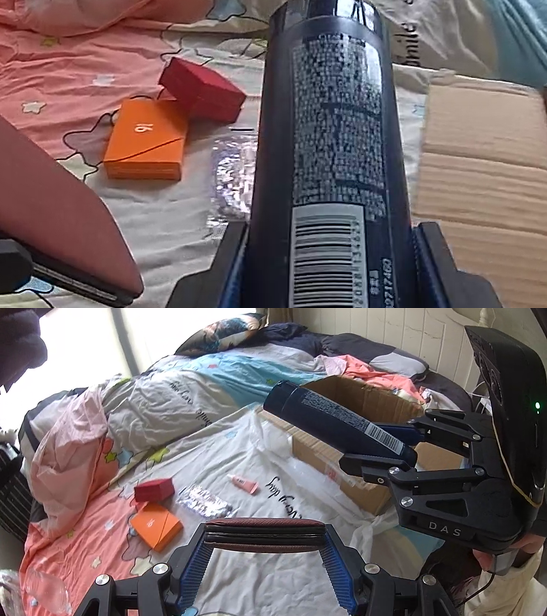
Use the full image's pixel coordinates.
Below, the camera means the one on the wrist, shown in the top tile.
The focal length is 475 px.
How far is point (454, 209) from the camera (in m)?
0.224
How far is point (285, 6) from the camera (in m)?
0.155
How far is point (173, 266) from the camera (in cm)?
35.1
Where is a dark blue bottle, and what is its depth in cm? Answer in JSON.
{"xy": [326, 175], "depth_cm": 10.7}
